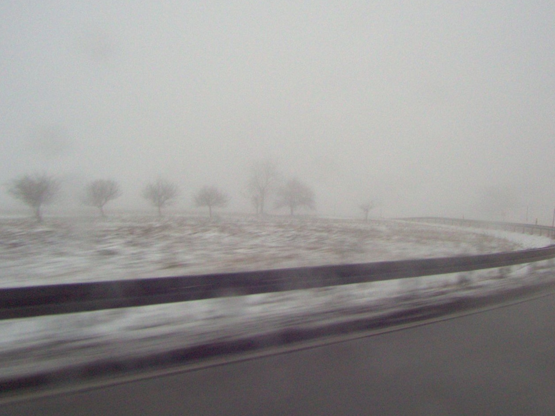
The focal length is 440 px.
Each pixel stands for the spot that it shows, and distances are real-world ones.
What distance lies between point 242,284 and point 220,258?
23.3 ft

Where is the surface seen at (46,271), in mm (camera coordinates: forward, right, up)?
(9489, -5009, -1325)

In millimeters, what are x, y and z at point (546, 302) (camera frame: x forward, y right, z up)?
(7777, 4809, -1624)

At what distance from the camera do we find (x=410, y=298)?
7483 millimetres

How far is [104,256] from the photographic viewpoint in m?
12.8

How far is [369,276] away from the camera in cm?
707

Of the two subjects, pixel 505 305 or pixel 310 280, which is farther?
pixel 505 305

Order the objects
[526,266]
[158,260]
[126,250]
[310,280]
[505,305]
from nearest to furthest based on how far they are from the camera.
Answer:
[310,280] < [505,305] < [158,260] < [526,266] < [126,250]

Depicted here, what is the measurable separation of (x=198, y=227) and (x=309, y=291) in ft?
62.4

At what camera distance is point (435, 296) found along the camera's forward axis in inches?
302

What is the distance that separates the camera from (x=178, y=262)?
38.1 ft

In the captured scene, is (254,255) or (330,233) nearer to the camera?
(254,255)

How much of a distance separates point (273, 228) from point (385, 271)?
876 inches

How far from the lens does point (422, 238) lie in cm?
2328

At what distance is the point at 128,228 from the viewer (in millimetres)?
26027

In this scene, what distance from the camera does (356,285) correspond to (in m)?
10.8

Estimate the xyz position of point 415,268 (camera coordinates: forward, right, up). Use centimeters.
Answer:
(783, 247, -105)

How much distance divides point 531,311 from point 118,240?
15951 mm

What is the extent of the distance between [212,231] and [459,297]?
19342 millimetres

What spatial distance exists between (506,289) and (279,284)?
5.55 meters

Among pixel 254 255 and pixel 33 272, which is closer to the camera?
pixel 33 272

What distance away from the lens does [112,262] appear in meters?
11.9

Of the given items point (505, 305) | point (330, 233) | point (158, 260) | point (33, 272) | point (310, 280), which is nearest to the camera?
point (310, 280)
